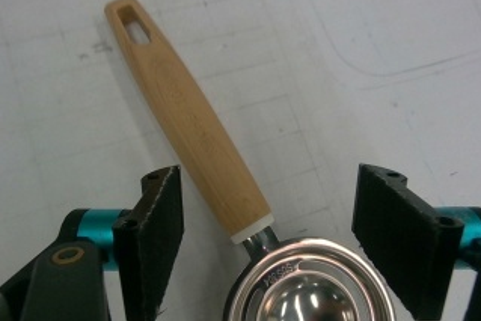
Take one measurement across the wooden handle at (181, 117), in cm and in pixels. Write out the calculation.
Actual span ~ 2.1 cm
Edges: (162, 130), (206, 103)
Span in pixels = sqrt((206 - 162)**2 + (130 - 103)**2) = 52 px
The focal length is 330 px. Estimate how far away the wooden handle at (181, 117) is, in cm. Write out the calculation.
Depth = focal length * actual span / span in pixels = 330 * 2.1 / 52 = 13.3 cm
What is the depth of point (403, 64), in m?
0.170
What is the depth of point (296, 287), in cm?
13.7
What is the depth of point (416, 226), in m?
0.074
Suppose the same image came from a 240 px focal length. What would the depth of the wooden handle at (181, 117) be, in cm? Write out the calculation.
Depth = focal length * actual span / span in pixels = 240 * 2.1 / 52 = 9.7 cm
